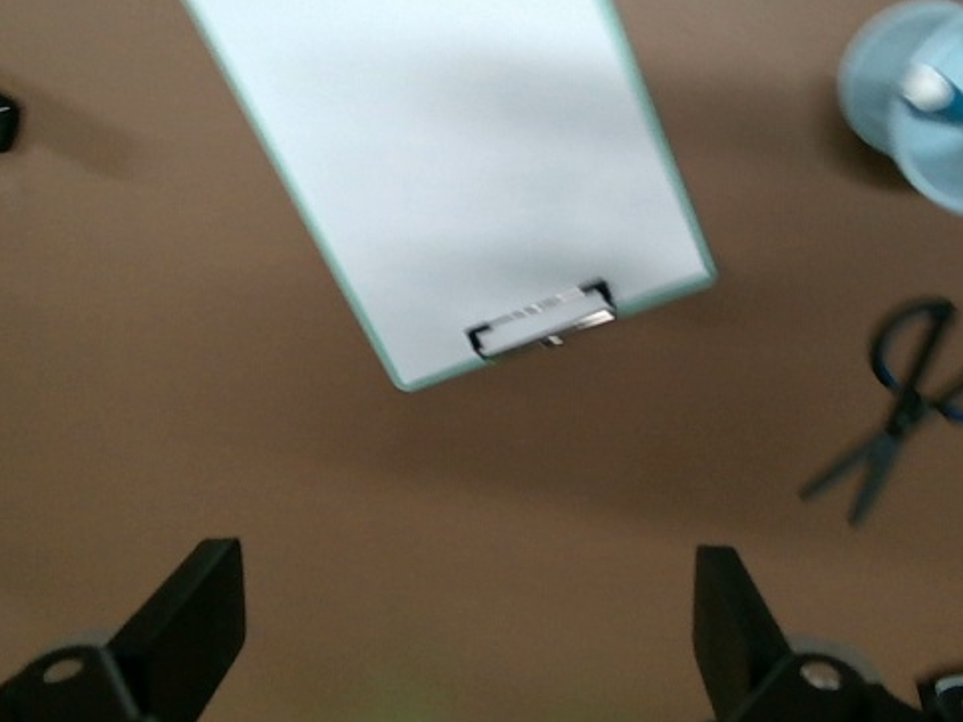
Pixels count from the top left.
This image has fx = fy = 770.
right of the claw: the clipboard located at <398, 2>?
nope
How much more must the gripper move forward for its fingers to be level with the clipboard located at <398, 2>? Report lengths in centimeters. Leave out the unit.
29.2
